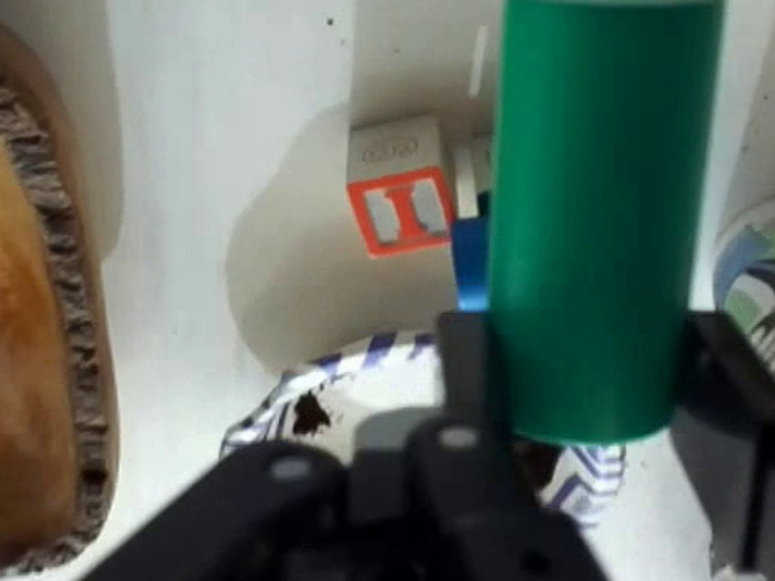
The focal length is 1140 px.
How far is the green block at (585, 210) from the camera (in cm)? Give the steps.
True span ≈ 2.9 cm
Edges: (480, 197), (697, 224)
Apparent span = √((697 − 480)² + (224 − 197)²) = 219 px
Distance from the camera = focal length × true span / apparent span = 1140 × 2.9 / 219 = 15.1 cm
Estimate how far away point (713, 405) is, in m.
0.151
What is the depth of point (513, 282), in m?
0.154
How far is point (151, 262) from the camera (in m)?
0.403
